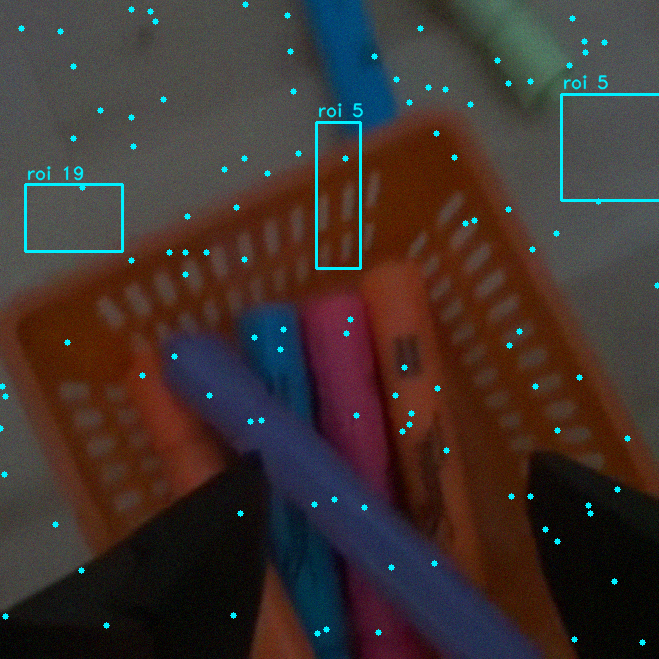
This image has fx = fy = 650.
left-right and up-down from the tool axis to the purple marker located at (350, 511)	left 0.7cm and down 2.9cm
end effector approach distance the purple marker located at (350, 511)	3.3cm
